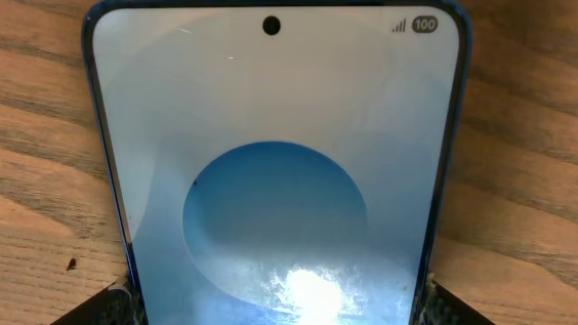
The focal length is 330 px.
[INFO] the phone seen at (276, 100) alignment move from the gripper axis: left 0.00 m; up 0.06 m
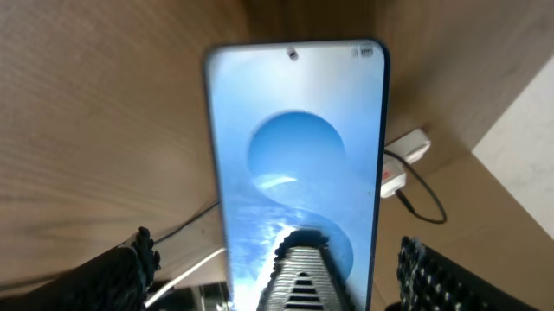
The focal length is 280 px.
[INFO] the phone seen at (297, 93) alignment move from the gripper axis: right 0.01 m; up 0.04 m
